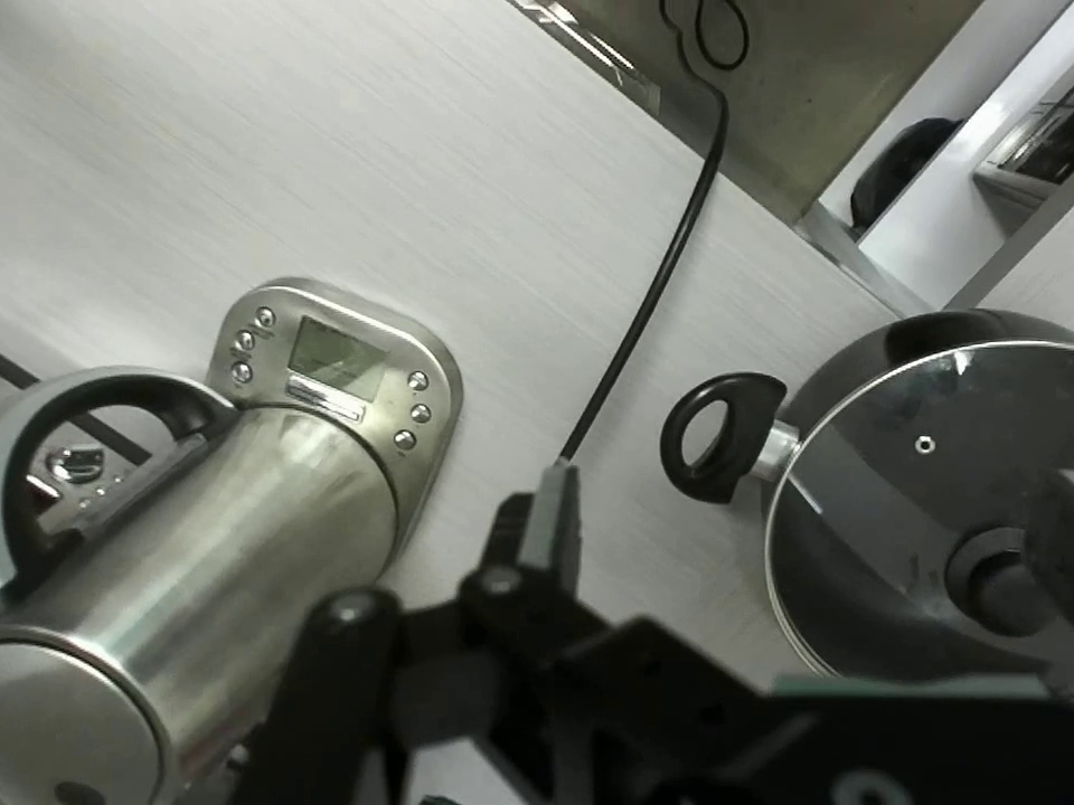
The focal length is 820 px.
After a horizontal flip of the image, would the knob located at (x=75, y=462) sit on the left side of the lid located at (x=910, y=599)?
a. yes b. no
b
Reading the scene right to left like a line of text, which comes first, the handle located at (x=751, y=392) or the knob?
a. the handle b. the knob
a
